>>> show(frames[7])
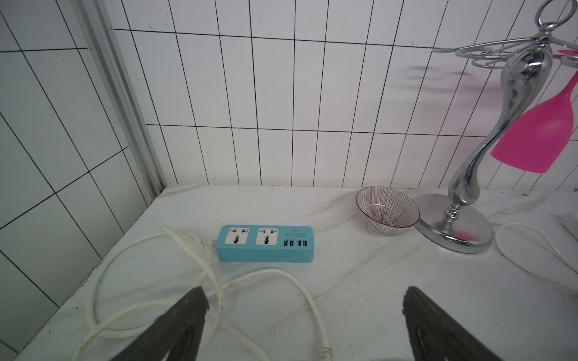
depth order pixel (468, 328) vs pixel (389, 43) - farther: pixel (389, 43)
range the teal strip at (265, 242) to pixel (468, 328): 296 millimeters
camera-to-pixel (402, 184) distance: 523 millimeters
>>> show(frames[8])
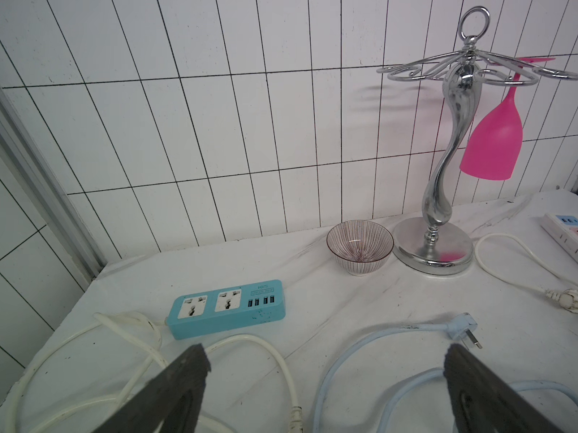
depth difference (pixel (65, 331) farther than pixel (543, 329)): 108 millimeters
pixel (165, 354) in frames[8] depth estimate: 340 millimeters
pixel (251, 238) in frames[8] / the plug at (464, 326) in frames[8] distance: 398 millimeters
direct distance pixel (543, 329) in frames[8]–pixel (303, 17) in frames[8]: 538 millimeters
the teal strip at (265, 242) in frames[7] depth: 326 millimeters
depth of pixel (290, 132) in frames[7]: 445 millimeters
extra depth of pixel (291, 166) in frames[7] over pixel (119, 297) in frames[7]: 214 millimeters
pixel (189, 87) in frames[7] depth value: 394 millimeters
